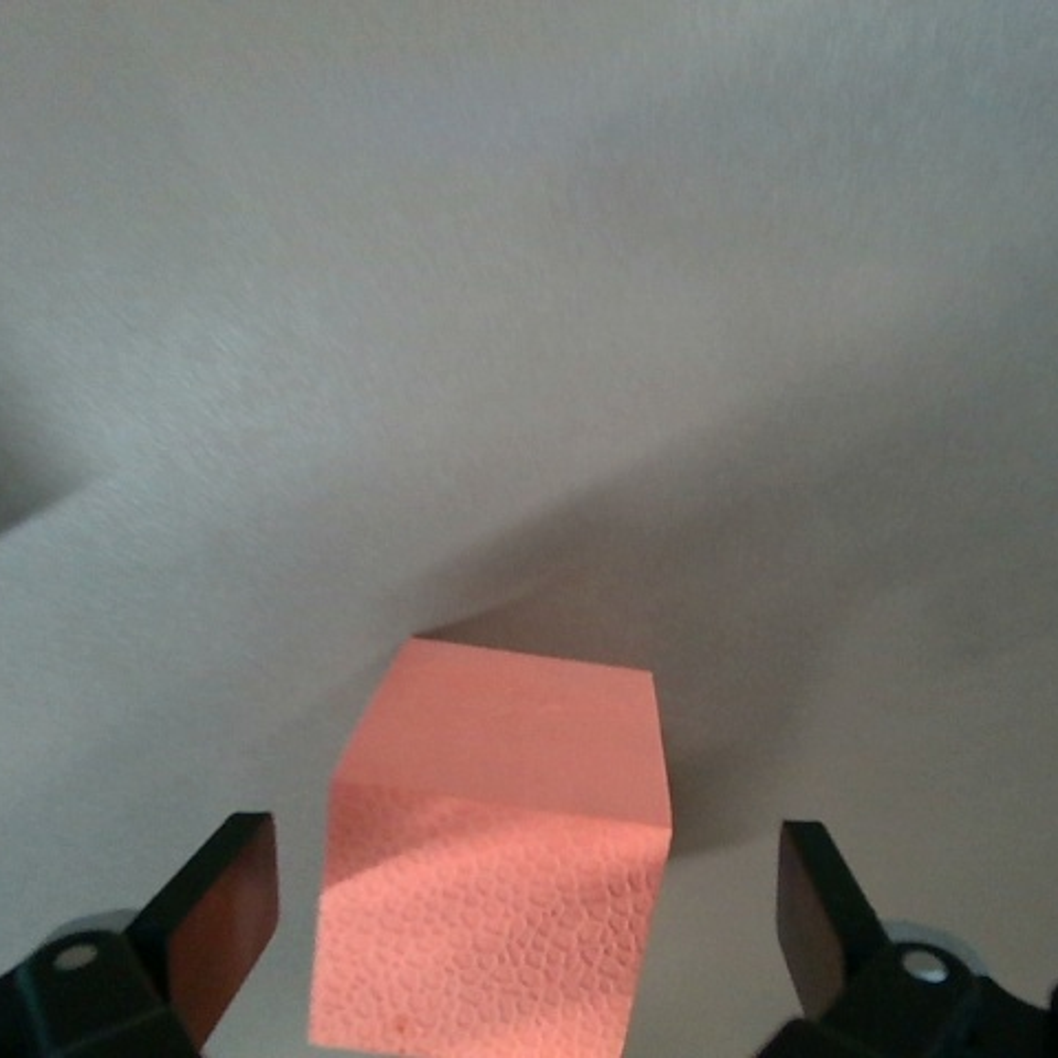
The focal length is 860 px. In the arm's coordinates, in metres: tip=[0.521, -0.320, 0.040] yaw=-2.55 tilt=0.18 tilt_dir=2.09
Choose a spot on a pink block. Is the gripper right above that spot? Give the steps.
Pink block: at (503, 825)
Where the gripper would land: (528, 861)
Offset right in the picture ≈ -0.003 m
Offset up in the picture ≈ 0.017 m
Picture right, in the arm's axes = (cos(yaw), sin(yaw)) = (cos(-2.55), sin(-2.55)) = (-0.830, -0.558)
Picture up, in the arm's axes = (-sin(yaw), cos(yaw)) = (0.558, -0.830)
Move = offset right × picture right + offset up × picture up = -0.003 × (-0.830, -0.558) + 0.017 × (0.558, -0.830) = (0.012, -0.012) m
Goal = tip + move = (0.521, -0.320) + (0.012, -0.012) = (0.533, -0.332) m
Length of the move = √(0.012² + (-0.012)²) = 0.017 m
Lined up (within 0.02 m)? 0.017 < 0.02, so yes
